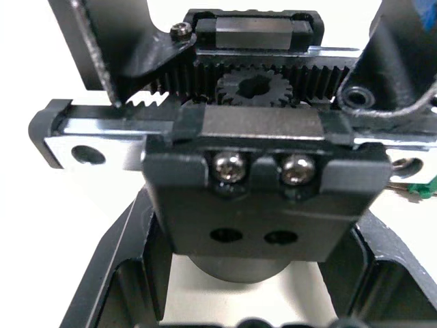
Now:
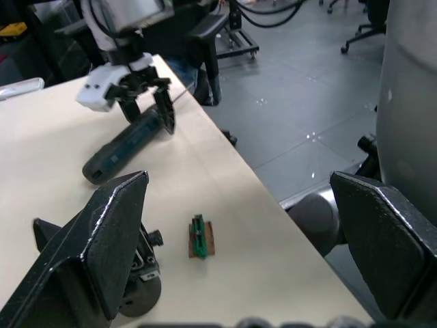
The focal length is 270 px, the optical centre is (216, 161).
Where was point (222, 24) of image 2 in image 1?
out of view
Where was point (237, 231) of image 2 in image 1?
out of view
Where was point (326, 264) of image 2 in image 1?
out of view
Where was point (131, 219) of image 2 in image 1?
on the gripper
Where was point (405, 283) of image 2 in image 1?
on the gripper
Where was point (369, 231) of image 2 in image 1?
on the gripper
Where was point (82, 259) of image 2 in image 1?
on the gripper
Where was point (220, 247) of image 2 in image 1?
out of view
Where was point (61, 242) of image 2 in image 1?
on the gripper
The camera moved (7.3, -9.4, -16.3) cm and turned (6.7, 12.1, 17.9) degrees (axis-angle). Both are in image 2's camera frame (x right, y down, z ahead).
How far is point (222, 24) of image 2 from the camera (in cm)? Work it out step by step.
In image 1: out of view, so can't triangulate
Depth by eye ≈ 95.5 cm
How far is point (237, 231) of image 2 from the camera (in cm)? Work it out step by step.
In image 1: out of view, so can't triangulate
Depth by eye ≈ 29.6 cm
